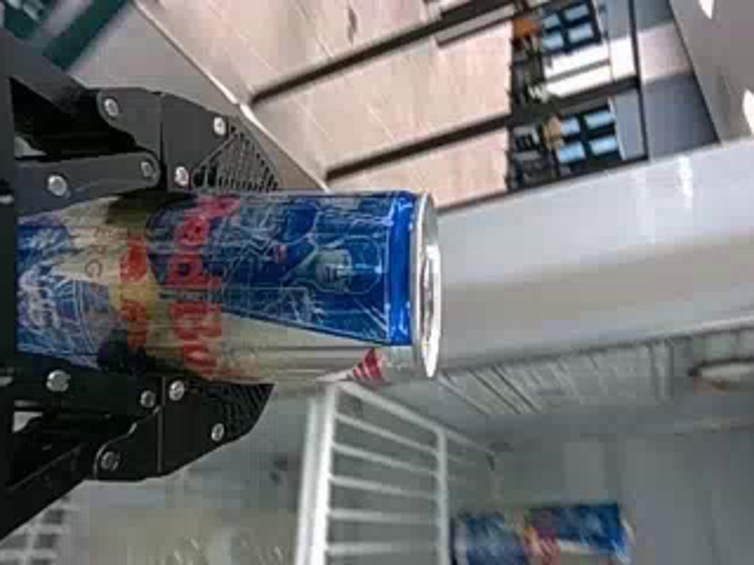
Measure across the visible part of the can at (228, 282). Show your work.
Physical span ≈ 4.9 cm
Opposite edges: (228, 196), (228, 380)
Span in the image = 380 - 196 = 184 px
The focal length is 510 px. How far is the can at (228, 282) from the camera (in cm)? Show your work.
Distance = focal length × physical span / span in the image = 510 × 4.9 / 184 = 13.6 cm
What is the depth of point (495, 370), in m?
0.32
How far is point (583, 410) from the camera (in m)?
0.42
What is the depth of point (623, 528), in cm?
35.3
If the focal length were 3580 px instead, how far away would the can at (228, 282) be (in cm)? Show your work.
Distance = focal length × physical span / span in the image = 3580 × 4.9 / 184 = 95.3 cm
